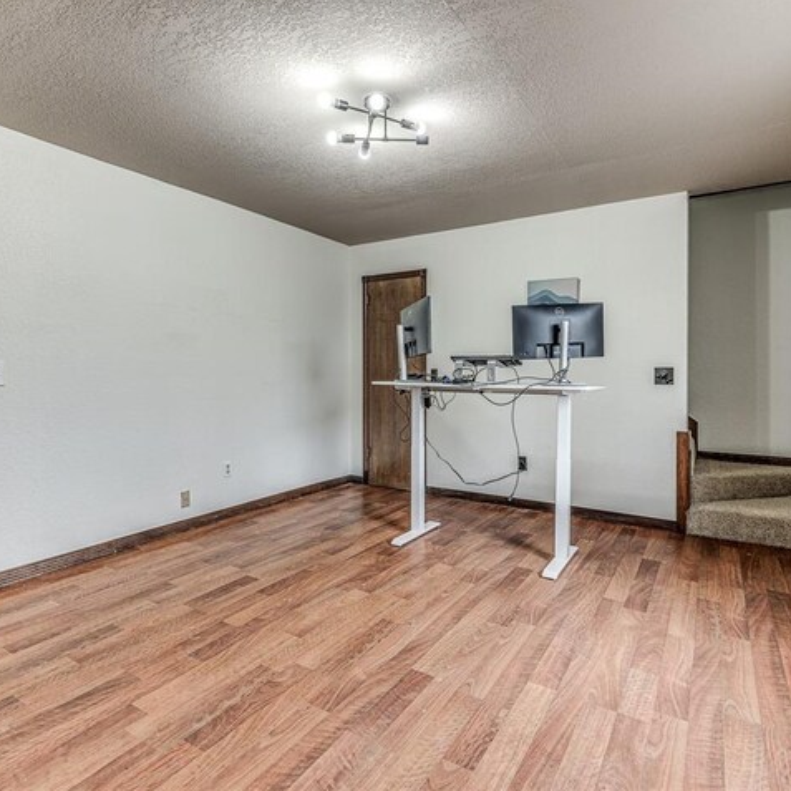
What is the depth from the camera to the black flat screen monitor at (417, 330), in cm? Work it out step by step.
Opposite edges: (415, 301), (416, 356)
True size across the line of sight: about 36.5 cm
Size in pixels = sqrt((416 - 415)^2 + (356 - 301)^2) = 55 px
Focal length: about 530 px
Depth = focal length * true size / size in pixels = 530 * 36.5 / 55 = 351.7 cm
